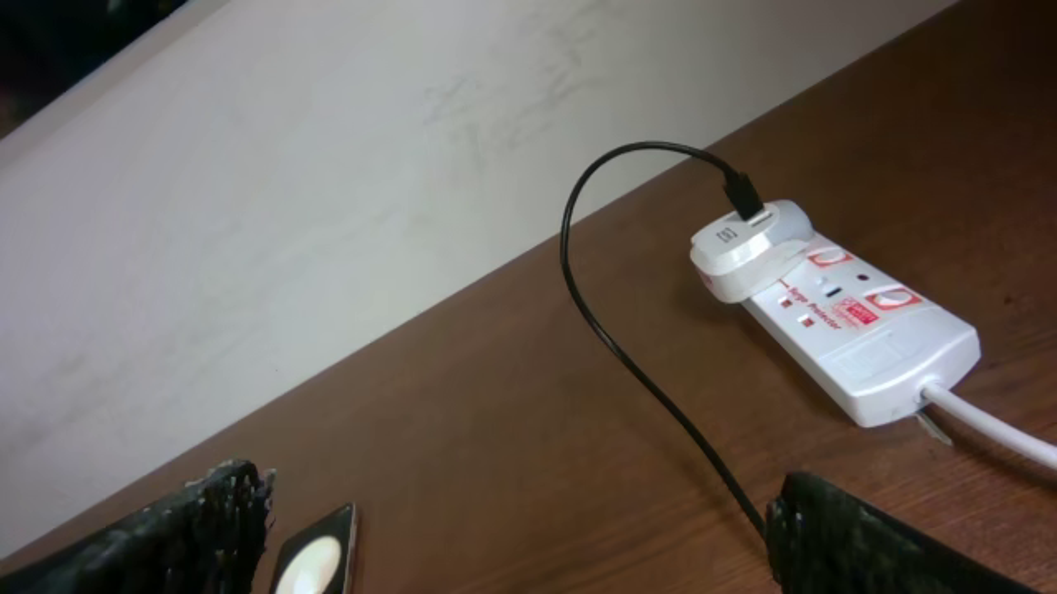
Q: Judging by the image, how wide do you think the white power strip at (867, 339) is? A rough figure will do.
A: Roughly 69 mm.
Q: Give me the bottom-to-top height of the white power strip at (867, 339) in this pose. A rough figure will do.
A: Roughly 28 mm.
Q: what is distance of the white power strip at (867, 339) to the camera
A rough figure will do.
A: Roughly 261 mm.
